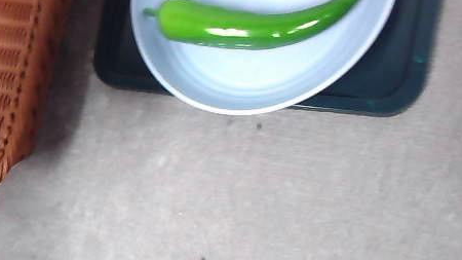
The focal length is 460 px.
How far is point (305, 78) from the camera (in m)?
0.334
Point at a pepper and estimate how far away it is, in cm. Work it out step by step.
Location: (189, 22)
Endpoints: (162, 30), (352, 6)
Apparent span = sqrt((352 - 162)**2 + (30 - 6)**2) = 192 px
True span ~ 13.9 cm
Distance from the camera = focal length * true span / apparent span = 460 * 13.9 / 192 = 33.3 cm
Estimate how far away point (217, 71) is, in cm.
36.8
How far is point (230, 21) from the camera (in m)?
0.337
